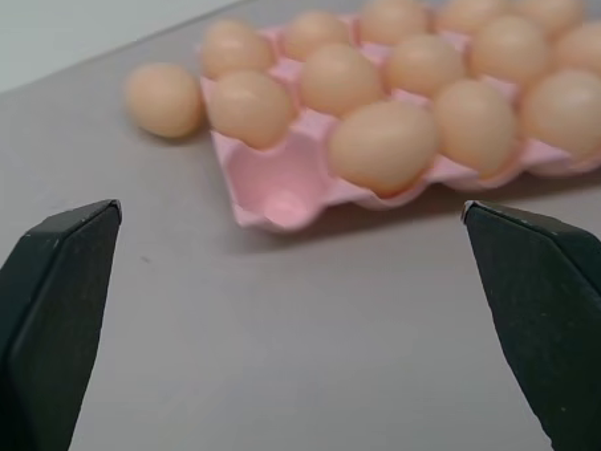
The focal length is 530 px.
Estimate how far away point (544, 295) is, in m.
0.08
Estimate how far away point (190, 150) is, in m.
0.28
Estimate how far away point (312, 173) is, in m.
0.24
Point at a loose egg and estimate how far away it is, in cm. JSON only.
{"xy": [166, 101], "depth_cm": 26.6}
